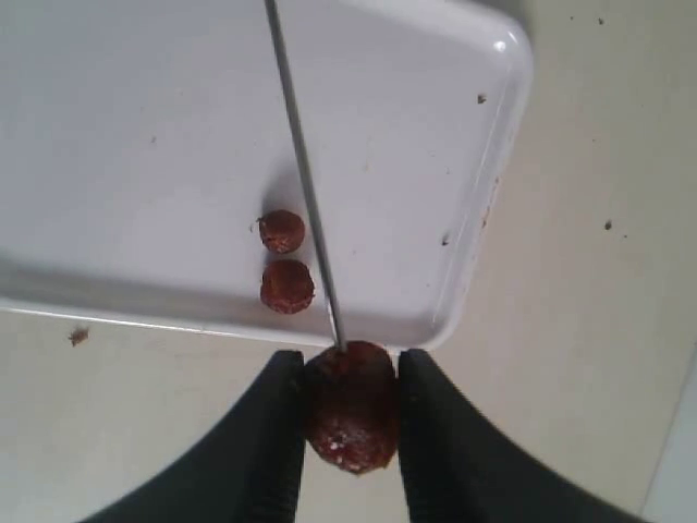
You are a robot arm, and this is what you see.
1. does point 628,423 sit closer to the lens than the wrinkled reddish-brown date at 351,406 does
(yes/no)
No.
